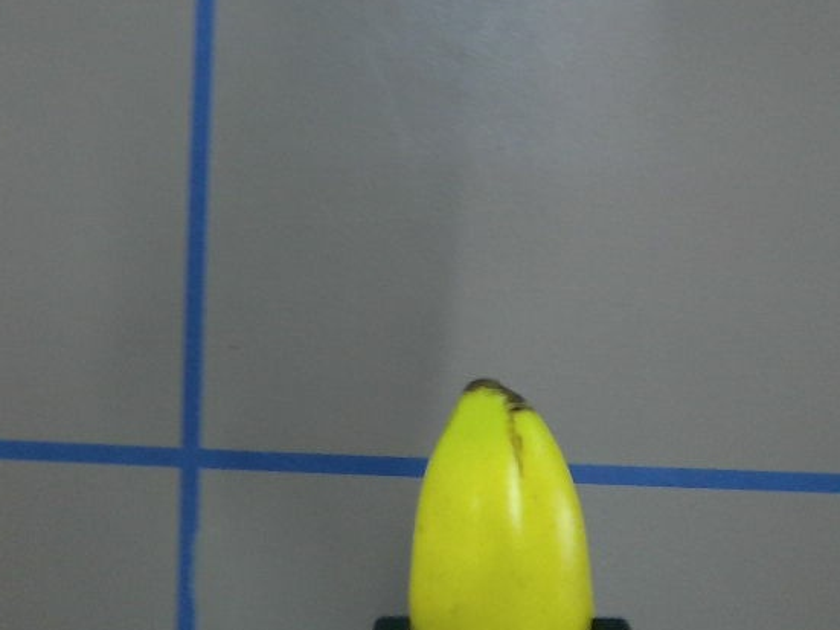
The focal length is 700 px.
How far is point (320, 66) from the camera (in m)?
0.367
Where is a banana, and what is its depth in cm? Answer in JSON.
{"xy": [502, 571], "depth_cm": 13.8}
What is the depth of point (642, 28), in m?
0.368
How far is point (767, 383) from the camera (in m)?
0.365
